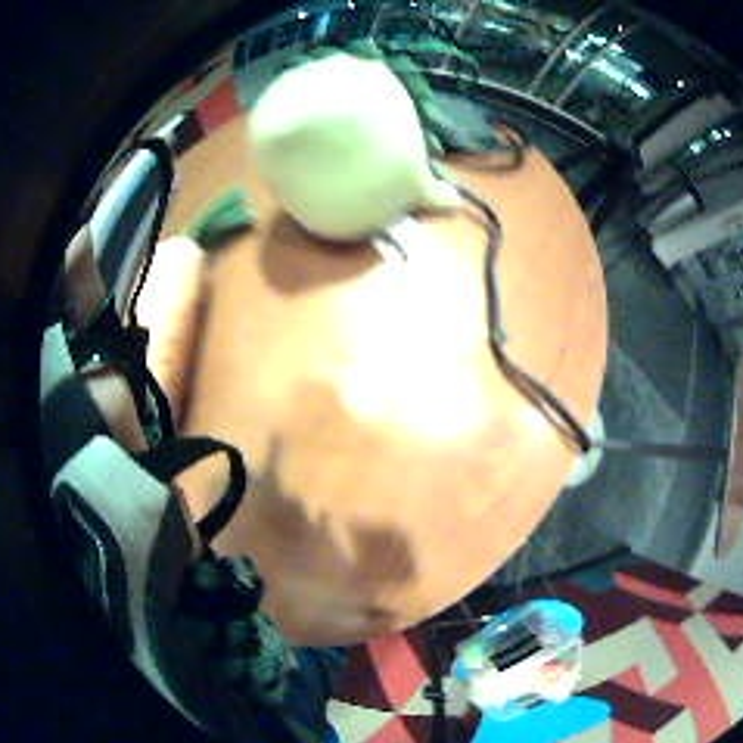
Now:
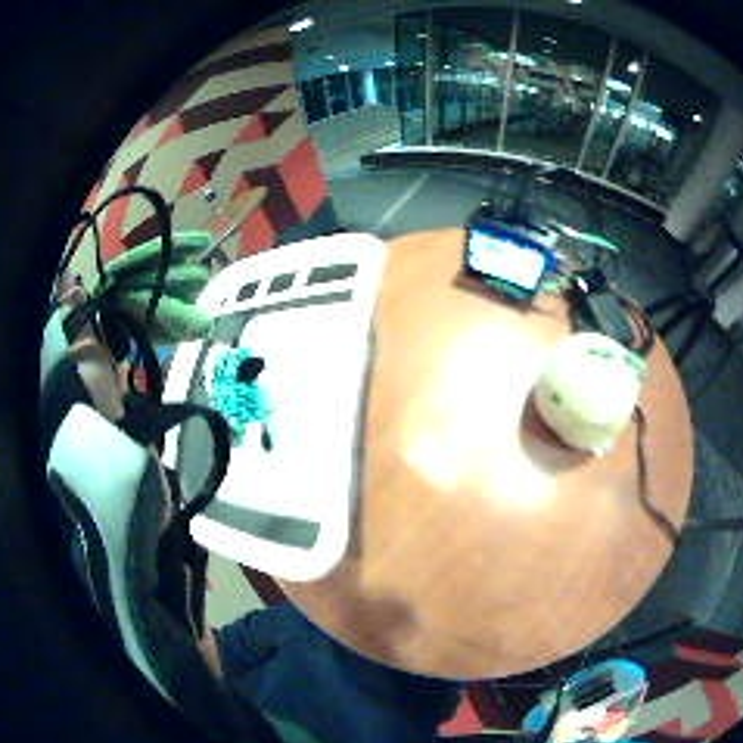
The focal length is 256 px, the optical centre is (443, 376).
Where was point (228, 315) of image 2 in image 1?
out of view
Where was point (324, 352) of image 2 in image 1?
out of view
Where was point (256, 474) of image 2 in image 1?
out of view
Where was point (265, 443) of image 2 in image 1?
out of view
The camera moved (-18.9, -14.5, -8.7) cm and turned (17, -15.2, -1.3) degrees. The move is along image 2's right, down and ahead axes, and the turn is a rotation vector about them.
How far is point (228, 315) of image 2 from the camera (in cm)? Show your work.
Match in image 1: out of view, so can't triangulate
Depth ≈ 32.3 cm
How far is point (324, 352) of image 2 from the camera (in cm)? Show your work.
Match in image 1: out of view, so can't triangulate
Depth ≈ 32.5 cm
